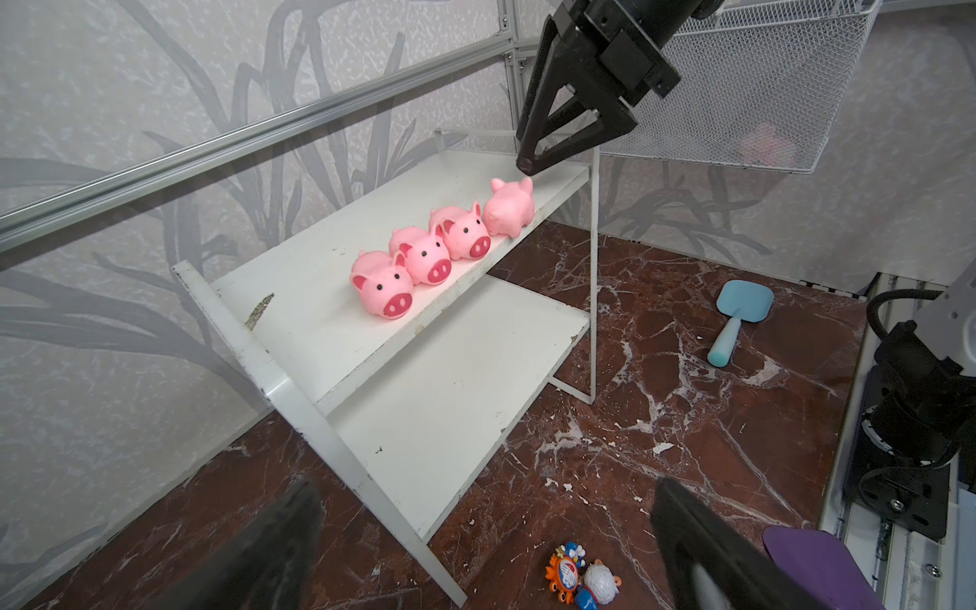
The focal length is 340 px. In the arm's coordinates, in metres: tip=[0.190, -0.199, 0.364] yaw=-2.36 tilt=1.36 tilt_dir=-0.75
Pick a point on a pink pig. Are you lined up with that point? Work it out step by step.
Pink pig: at (381, 278)
Going straight down, the gripper lands: below the image
Gap right in the image: about -0.057 m
Gap up in the image: about 0.116 m
Image right, in the arm's axes = (cos(yaw), sin(yaw)) = (cos(-2.36), sin(-2.36)) = (-0.710, -0.704)
Image up, in the arm's axes = (-sin(yaw), cos(yaw)) = (0.704, -0.710)
Move = gap right * image right + gap up * image up = -0.057 * (-0.710, -0.704) + 0.116 * (0.704, -0.710) = (0.122, -0.042) m
Target = tip + move = (0.190, -0.199) + (0.122, -0.042) = (0.312, -0.241) m
Length of the move = sqrt(0.122^2 + (-0.042)^2) = 0.129 m
Lined up (within 0.02 m)? 0.129 >= 0.02, so no
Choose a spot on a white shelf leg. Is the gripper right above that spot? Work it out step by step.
White shelf leg: at (286, 397)
Going straight down, the gripper lands: below the image
Gap right in the image: about -0.089 m
Gap up in the image: about 0.052 m
Image right, in the arm's axes = (cos(yaw), sin(yaw)) = (cos(-2.36), sin(-2.36)) = (-0.710, -0.704)
Image up, in the arm's axes = (-sin(yaw), cos(yaw)) = (0.704, -0.710)
Move = gap right * image right + gap up * image up = -0.089 * (-0.710, -0.704) + 0.052 * (0.704, -0.710) = (0.100, 0.026) m
Target = tip + move = (0.190, -0.199) + (0.100, 0.026) = (0.290, -0.173) m
Length of the move = sqrt(0.100^2 + 0.026^2) = 0.103 m
Lined up (within 0.02 m)? 0.103 >= 0.02, so no
